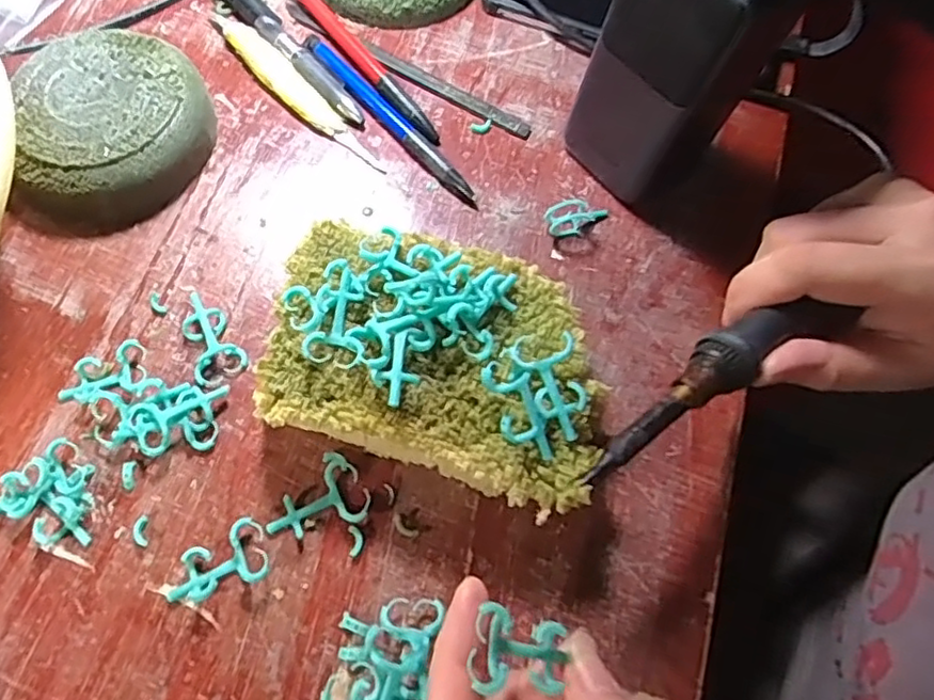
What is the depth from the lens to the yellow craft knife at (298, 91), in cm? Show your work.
Edge pixels: (213, 11), (375, 172)
True span across the view ≈ 12.8 cm
Span in the image = √((375 − 213)² + (172 − 11)²) = 228 px
Focal length ≈ 670 px
Distance from the camera = focal length × true span ÷ span in the image = 670 × 12.8 ÷ 228 = 37.6 cm
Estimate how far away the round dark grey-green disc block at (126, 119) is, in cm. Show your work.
Edge pixels: (15, 125), (217, 125)
True span across the view ≈ 10.5 cm
Span in the image = 217 − 15 = 202 px
Distance from the camera = focal length × true span ÷ span in the image = 670 × 10.5 ÷ 202 = 34.8 cm
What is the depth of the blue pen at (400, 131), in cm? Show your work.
Edge pixels: (305, 38), (476, 203)
True span across the view ≈ 12.9 cm
Span in the image = √((476 − 305)² + (203 − 38)²) = 238 px
Distance from the camera = focal length × true span ÷ span in the image = 670 × 12.9 ÷ 238 = 36.3 cm
